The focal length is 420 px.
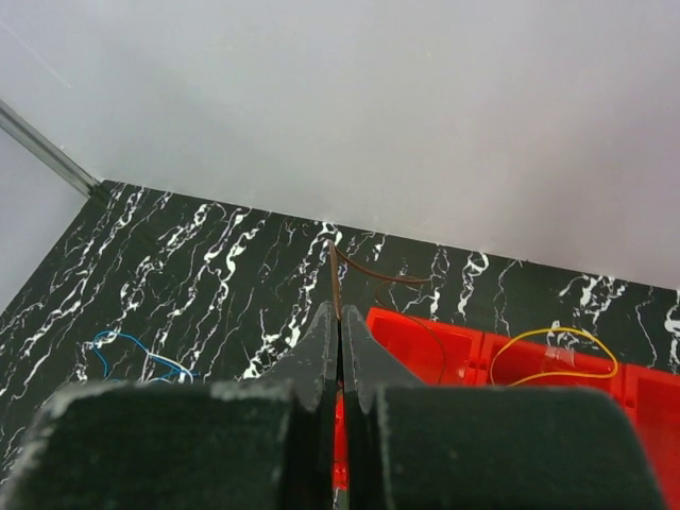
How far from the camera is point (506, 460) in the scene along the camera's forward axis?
0.031 m

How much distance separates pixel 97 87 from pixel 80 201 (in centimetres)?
38.8

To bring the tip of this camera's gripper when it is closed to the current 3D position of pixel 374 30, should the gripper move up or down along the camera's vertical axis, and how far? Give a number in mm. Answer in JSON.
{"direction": "up", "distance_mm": 196}

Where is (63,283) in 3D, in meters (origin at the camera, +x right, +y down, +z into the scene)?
(-0.476, 0.040, 0.698)

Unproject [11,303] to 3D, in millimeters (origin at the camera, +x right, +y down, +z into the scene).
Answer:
(-571, 75, 705)

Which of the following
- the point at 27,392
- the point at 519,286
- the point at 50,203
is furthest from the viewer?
the point at 50,203

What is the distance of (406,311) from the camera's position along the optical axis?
525mm

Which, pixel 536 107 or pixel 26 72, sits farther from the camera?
pixel 26 72

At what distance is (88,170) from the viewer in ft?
2.635

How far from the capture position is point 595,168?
1.166 ft

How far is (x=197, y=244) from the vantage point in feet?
2.188

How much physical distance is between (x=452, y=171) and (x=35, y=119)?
0.688 meters

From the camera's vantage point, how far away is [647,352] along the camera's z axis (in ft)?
1.428

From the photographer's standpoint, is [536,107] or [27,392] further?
[27,392]

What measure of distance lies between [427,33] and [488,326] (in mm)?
327

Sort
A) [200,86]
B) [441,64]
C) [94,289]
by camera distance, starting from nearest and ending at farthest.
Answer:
[441,64], [200,86], [94,289]

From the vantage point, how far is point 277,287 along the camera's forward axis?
1.934 ft

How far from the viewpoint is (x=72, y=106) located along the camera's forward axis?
59.8 cm

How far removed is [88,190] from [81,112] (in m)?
0.277

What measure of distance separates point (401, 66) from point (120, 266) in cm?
56.9

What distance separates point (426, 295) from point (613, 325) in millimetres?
209

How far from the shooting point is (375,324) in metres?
0.448

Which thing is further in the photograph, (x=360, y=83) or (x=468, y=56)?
(x=360, y=83)

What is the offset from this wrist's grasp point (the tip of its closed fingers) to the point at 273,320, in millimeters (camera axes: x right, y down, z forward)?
(-94, 63, 416)

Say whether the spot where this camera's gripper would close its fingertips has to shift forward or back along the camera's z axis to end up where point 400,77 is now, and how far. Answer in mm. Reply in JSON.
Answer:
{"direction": "forward", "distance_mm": 198}

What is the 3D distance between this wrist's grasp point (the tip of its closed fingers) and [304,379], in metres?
0.067

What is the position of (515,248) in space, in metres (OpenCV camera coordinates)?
(0.209, -0.014, 0.505)
